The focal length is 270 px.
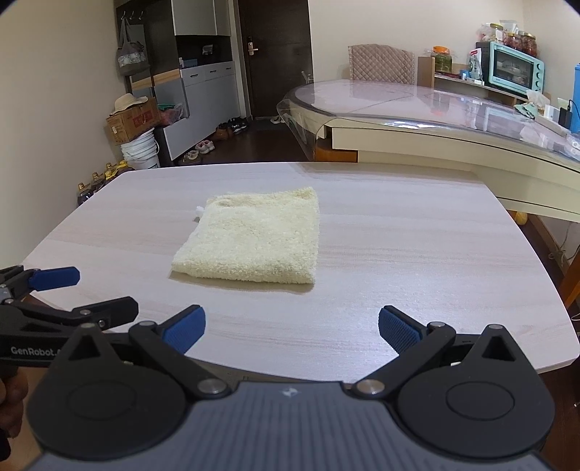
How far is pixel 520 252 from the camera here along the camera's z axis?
0.25 meters

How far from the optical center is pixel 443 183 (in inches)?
15.28

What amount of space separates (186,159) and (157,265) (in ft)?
7.45

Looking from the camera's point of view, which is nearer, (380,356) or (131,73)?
(380,356)

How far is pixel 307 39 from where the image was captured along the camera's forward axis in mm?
2501

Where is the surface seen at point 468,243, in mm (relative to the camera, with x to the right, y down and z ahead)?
(211, -3, 270)

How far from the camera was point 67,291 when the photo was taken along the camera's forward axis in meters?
0.26

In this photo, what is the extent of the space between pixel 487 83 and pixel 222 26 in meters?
2.82

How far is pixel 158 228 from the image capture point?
0.35 metres

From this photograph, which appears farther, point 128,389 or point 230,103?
point 230,103

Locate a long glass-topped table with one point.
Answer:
(435, 109)

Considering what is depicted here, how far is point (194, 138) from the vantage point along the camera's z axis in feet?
7.85

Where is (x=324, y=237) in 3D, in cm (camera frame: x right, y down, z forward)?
(3.9, -0.9, 30.0)

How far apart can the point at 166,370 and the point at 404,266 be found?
243 millimetres

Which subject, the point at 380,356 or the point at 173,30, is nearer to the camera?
the point at 380,356

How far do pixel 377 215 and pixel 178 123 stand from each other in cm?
234.2

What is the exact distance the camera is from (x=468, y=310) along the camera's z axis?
7.92 inches

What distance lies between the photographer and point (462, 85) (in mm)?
1255
